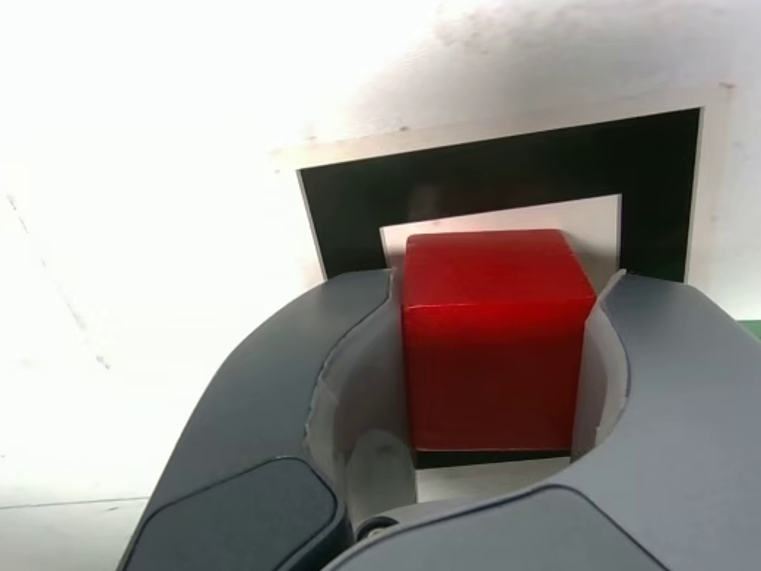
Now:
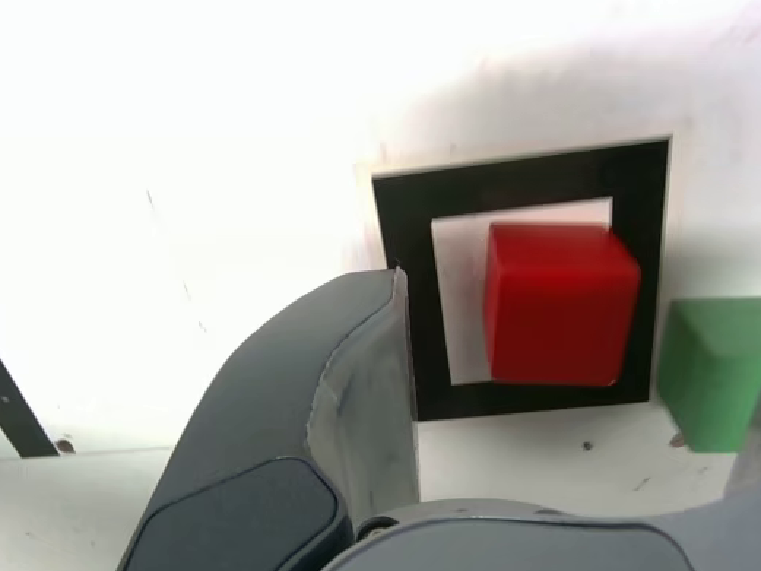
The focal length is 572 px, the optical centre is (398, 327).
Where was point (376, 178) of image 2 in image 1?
[304, 171]
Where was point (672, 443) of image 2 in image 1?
hidden
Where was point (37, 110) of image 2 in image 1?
out of view
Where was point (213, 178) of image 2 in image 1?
[95, 176]
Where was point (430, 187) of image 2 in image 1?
[376, 183]
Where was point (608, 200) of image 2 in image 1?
[614, 200]
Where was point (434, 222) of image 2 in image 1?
[385, 233]
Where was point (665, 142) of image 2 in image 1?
[695, 113]
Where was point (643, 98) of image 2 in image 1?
[663, 56]
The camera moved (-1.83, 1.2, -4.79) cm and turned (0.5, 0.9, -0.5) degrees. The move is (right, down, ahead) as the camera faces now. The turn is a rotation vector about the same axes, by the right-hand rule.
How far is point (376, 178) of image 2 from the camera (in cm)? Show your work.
Match in image 1: (304, 171)
Lens distortion: small
Corrected for the turn = (304, 171) rotated by (-0.5, -0.9, 0.5) degrees = (296, 175)
Parallax in x = 296 - 376 = -80 px
Pixels from centre = 296 - 398 = -102 px
Depth = (focal length · move right - pixels from centre · move ahead) / parallax = (572 · (-1.83) - (-102) · (-4.79)) / (-80) = (-1046.76 - 488.58) / (-80) = -1535.34 / (-80) = 19.2 cm
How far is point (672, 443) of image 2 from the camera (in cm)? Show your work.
Match in image 1: hidden, so can't triangulate
Depth by eye ≈ 24.3 cm
